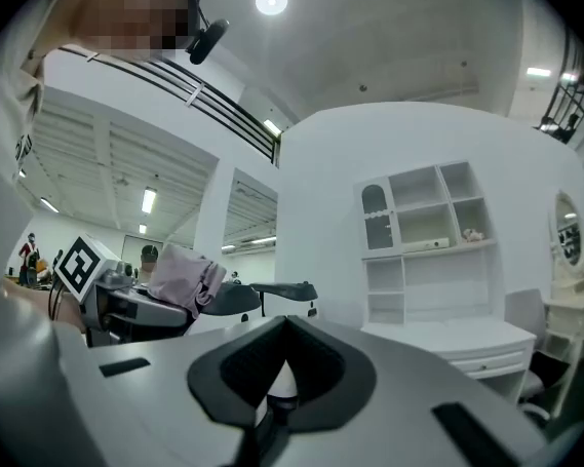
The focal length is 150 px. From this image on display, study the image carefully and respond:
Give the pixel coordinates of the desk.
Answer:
(467,342)

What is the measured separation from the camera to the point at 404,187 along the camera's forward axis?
1.189 metres

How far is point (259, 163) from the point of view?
6.850 feet

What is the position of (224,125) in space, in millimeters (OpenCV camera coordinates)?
(-959, -1563, 1886)

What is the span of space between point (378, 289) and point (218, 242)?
1504 mm

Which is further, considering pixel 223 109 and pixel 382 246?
pixel 223 109

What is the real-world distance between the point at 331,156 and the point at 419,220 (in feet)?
4.180

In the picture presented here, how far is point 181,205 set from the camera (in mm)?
2920

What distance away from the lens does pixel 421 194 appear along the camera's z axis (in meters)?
1.110

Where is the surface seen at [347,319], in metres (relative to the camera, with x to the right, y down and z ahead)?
(0.506, 0.774, 1.250)

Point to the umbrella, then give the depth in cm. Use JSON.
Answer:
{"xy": [189, 274], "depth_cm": 17.2}

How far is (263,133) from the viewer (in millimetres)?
2662

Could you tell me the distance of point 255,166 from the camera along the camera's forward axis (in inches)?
79.30

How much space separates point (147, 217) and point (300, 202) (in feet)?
13.813

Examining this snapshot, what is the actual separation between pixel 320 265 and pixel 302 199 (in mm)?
868

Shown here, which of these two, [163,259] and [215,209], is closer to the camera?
[163,259]

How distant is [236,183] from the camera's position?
87.36 inches

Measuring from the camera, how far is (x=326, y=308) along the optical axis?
4.585 ft
